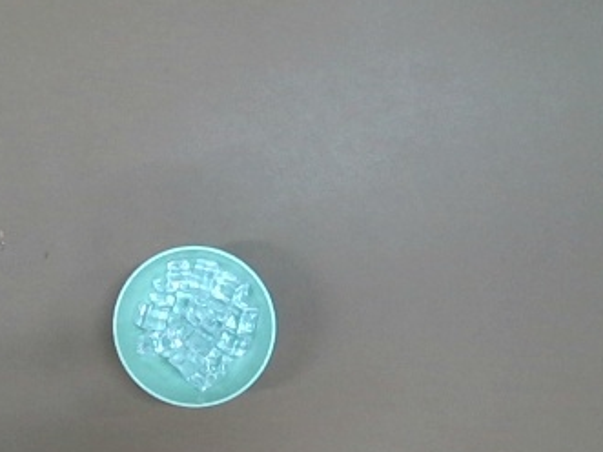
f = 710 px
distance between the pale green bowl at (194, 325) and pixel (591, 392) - 14 inches.
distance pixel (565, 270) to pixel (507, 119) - 6 inches.
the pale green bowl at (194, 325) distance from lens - 23 inches.
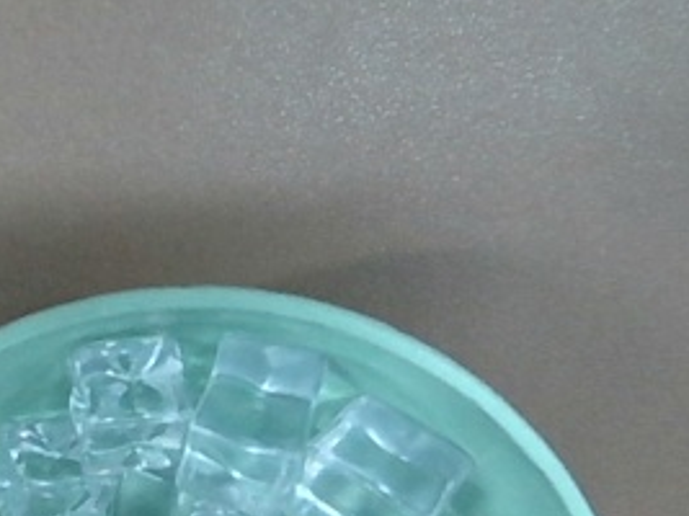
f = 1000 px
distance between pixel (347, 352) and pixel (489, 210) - 2 inches.
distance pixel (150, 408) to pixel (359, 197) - 2 inches.
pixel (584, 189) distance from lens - 8 inches.
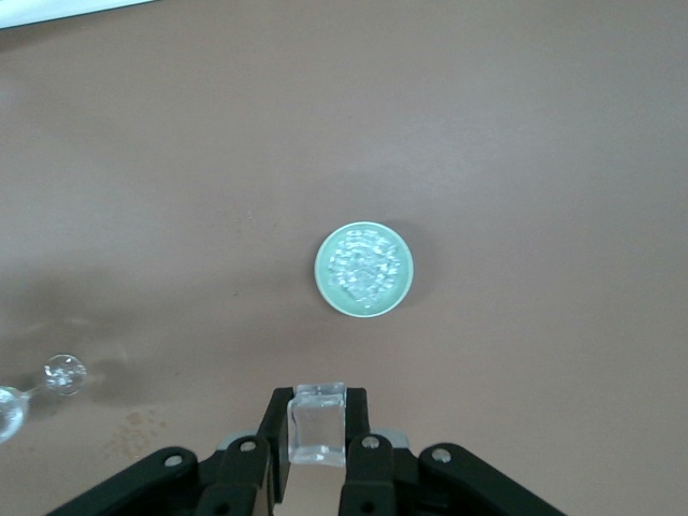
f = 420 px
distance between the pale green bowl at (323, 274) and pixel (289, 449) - 18 inches.
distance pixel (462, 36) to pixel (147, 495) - 25 inches.
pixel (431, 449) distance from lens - 4 inches.
